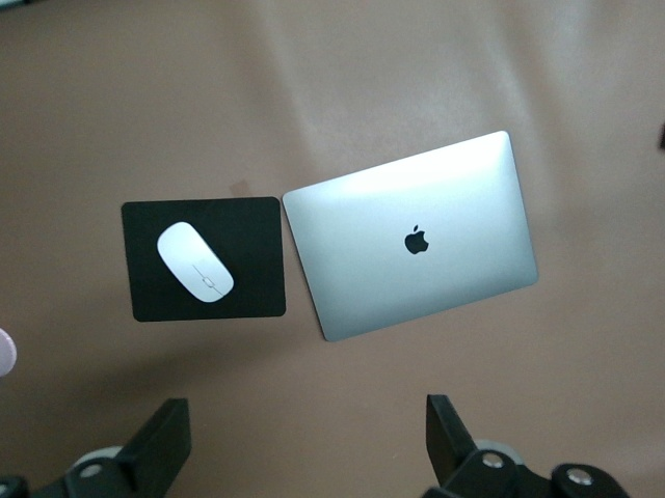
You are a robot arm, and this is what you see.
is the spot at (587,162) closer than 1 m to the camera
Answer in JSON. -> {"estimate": true}
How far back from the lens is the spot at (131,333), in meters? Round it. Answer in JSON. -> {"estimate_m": 0.54}
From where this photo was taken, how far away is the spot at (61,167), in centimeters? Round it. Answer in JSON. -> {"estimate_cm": 50}
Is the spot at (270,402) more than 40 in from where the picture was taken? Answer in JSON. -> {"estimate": false}
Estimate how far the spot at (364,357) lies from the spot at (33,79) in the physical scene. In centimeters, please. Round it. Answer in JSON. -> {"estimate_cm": 55}
